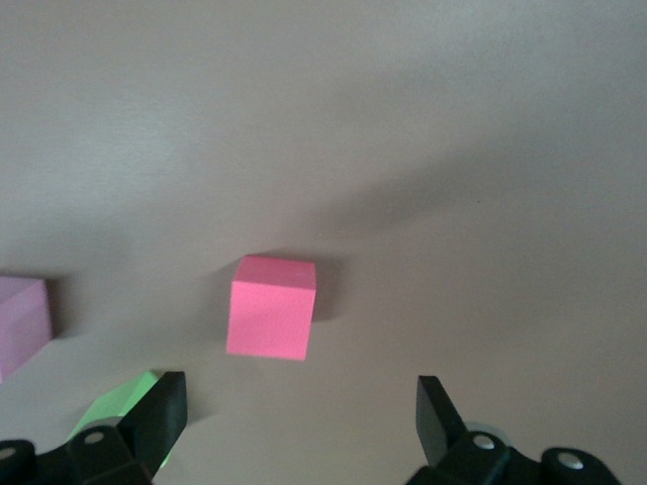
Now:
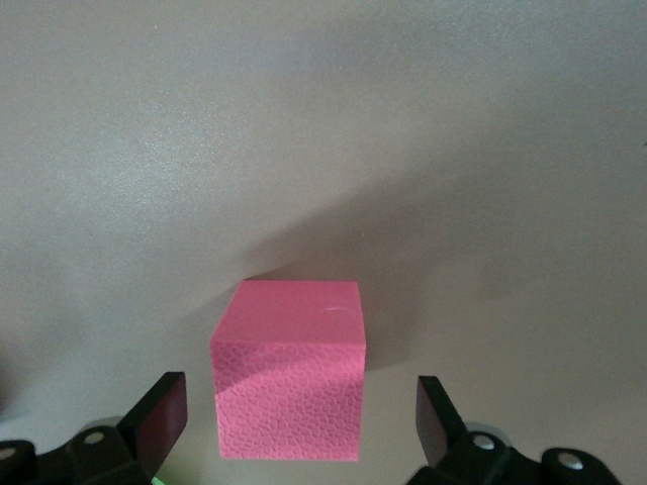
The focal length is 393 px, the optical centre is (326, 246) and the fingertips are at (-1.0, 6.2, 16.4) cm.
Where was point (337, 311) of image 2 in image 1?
[301, 276]
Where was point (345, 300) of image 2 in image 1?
[306, 271]
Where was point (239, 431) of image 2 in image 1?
[241, 335]
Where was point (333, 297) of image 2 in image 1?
[299, 269]
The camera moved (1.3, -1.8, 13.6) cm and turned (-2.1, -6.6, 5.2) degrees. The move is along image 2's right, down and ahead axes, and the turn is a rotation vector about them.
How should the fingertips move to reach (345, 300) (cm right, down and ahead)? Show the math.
In image 1: (306, 271)
Lens distortion: small
Corrected for the turn = (306, 271) rotated by (2.1, 6.6, -5.2) degrees = (353, 256)
Parallax in y = 256 - 300 = -44 px
Pixels from centre = 256 - 246 = 10 px
Depth = (focal length * move down - pixels from centre * move ahead) / parallax = (393 * (-1.8) - 10 * 13.6) / (-44) = (-707.4 - 136) / (-44) = -843.4 / (-44) = 19.2 cm
Right of the camera = (x - centre x) * depth / focal length = (345 - 326) * 19.2 / 393 = 0.9 cm
Down from the camera = (y - centre y) * depth / focal length = (300 - 246) * 19.2 / 393 = 2.6 cm
Offset = (right, down, depth) - fingertips = (0.9, 2.6, 19.2) - (-1.0, 6.2, 16.4) = (1.9, -3.6, 2.8) cm
Would the fingertips close on that exact spot? no
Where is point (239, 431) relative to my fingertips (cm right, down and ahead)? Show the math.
In image 1: (241, 335)
Lens distortion: small
Corrected for the turn = (241, 335) rotated by (2.1, 6.6, -5.2) degrees = (295, 324)
Parallax in y = 324 - 431 = -107 px
Pixels from centre = 324 - 246 = 78 px
Depth = (focal length * move down - pixels from centre * move ahead) / parallax = (393 * (-1.8) - 78 * 13.6) / (-107) = (-707.4 - 1060.8) / (-107) = -1768.2 / (-107) = 16.5 cm
Right of the camera = (x - centre x) * depth / focal length = (239 - 326) * 16.5 / 393 = -3.7 cm
Down from the camera = (y - centre y) * depth / focal length = (431 - 246) * 16.5 / 393 = 7.8 cm
Offset = (right, down, depth) - fingertips = (-3.7, 7.8, 16.5) - (-1.0, 6.2, 16.4) = (-2.7, 1.6, 0.1) cm
Would the fingertips close on that exact spot? maybe
